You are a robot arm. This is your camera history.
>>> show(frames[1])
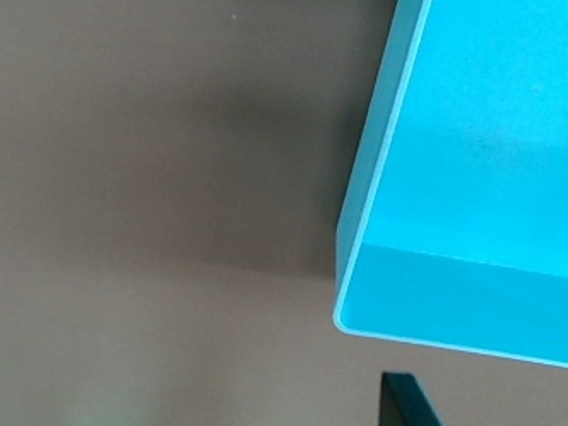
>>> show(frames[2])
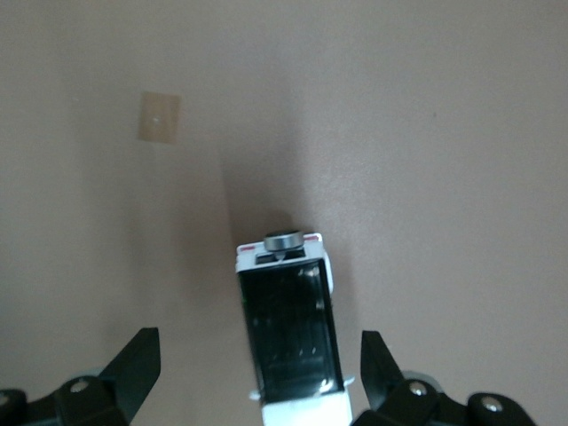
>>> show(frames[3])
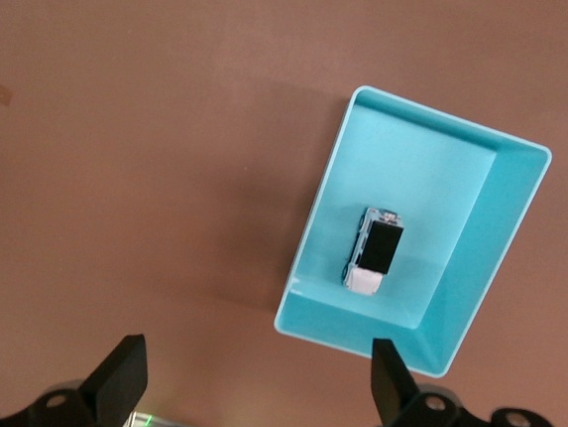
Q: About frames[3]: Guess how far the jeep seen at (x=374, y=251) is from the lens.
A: Looks like 51.4 cm.
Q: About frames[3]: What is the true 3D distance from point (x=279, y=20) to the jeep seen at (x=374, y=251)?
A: My estimate is 32.9 cm.
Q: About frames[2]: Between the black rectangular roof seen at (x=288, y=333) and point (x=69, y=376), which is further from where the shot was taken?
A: That's point (x=69, y=376).
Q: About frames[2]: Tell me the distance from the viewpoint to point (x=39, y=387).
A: 21.7 cm, roughly.
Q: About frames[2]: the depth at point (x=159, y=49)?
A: Estimated at 20.3 cm.
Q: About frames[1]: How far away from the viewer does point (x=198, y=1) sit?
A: 43.9 cm, roughly.
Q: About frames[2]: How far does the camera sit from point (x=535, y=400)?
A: The depth is 22.9 cm.
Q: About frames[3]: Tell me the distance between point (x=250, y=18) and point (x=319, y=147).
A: My estimate is 19.1 cm.
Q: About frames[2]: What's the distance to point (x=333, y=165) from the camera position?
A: Depth: 21.2 cm.
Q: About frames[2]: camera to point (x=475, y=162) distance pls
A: It's about 21.5 cm away.
